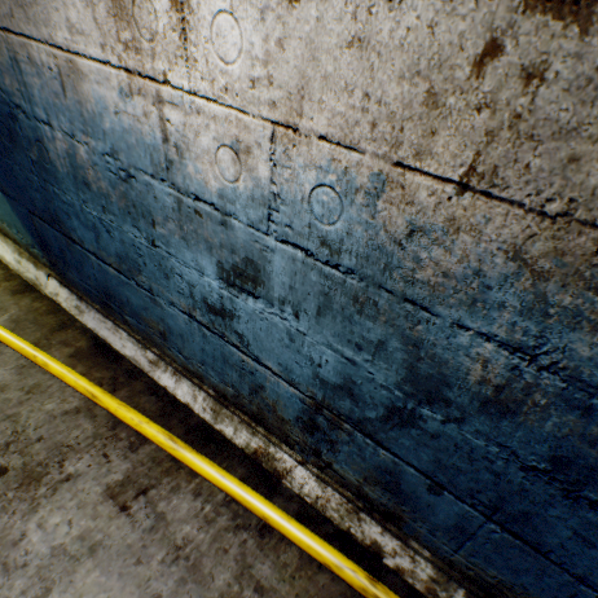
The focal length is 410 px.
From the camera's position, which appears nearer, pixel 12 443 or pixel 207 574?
pixel 207 574

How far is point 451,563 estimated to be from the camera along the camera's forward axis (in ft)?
5.15

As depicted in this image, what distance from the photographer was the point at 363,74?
945mm

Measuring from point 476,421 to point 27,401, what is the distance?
89.6 inches

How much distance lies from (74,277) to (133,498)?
58.8 inches

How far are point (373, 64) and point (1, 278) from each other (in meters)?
3.15

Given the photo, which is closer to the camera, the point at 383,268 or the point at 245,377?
the point at 383,268

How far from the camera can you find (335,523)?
5.95 ft

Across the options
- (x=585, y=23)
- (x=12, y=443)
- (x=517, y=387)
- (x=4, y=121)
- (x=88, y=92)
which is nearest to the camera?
(x=585, y=23)

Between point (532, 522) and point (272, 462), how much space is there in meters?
1.15

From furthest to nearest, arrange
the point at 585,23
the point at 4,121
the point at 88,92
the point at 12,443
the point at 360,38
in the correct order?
the point at 4,121
the point at 12,443
the point at 88,92
the point at 360,38
the point at 585,23

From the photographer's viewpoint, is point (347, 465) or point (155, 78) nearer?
point (155, 78)

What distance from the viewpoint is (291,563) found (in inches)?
66.8

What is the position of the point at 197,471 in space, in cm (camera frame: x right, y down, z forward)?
(-50, 86, 196)

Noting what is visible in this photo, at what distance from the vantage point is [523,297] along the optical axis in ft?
3.07

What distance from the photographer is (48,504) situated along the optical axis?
1807 millimetres

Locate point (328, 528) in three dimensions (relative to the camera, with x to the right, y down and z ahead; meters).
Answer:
(0.13, 1.07, 1.83)

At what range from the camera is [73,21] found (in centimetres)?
148

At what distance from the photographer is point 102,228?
208cm

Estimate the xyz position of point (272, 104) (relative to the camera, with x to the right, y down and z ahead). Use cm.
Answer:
(-7, -50, 113)

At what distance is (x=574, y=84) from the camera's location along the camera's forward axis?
0.73 metres

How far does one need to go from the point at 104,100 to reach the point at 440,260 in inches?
53.1

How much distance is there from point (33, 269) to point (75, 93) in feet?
5.79
